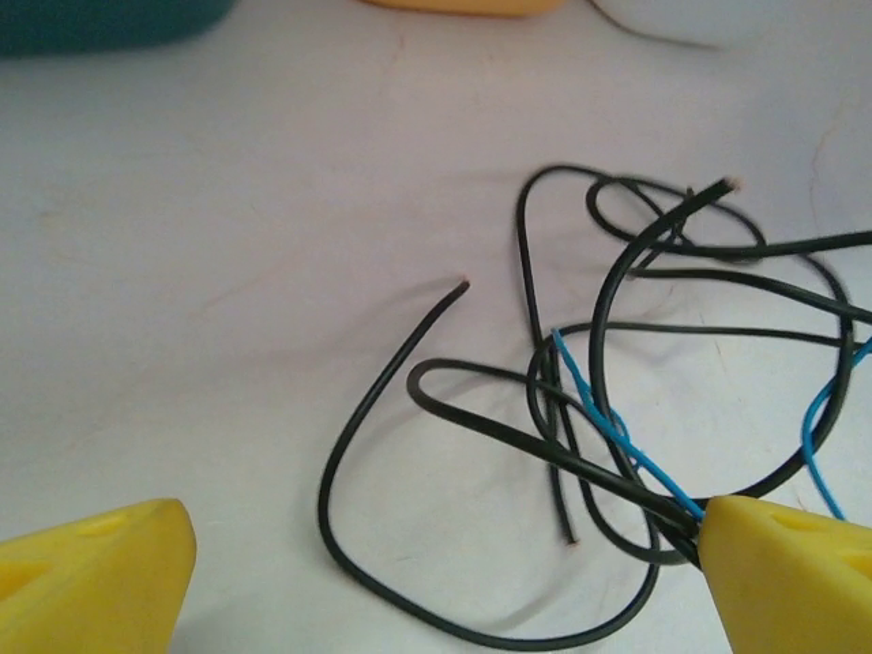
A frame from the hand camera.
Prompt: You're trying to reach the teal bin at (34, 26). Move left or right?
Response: That's left.

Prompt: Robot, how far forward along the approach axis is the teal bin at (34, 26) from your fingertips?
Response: 3 in along the approach axis.

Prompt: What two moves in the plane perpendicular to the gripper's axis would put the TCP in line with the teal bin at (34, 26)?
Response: Go 4 in left and 3 in up.

